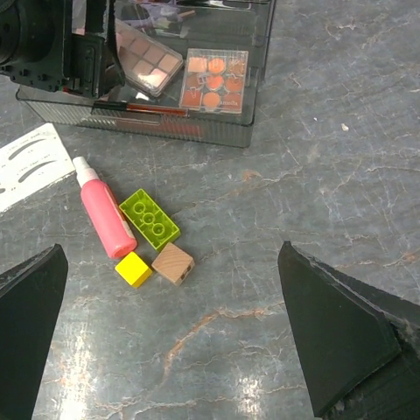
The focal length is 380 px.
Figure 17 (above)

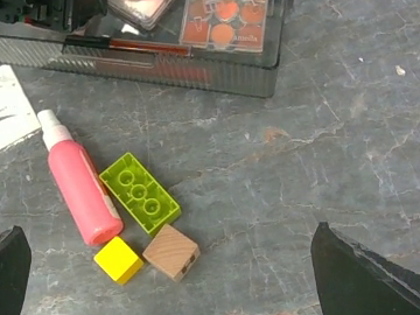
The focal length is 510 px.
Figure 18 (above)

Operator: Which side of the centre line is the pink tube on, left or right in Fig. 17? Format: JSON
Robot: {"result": "left"}
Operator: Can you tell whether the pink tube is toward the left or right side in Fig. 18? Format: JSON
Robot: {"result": "left"}
